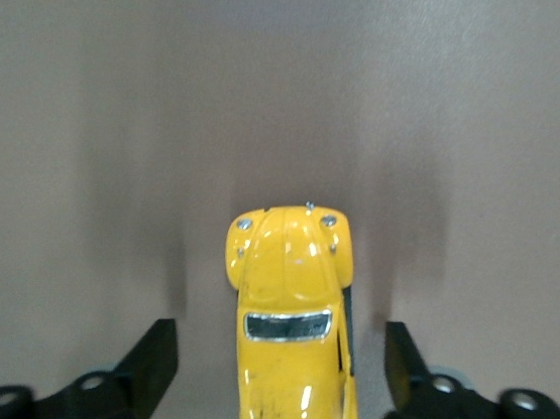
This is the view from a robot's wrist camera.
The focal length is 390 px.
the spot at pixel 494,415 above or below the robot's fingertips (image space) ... below
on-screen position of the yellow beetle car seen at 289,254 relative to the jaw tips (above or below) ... above
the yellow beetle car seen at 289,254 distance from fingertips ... 0.05 meters
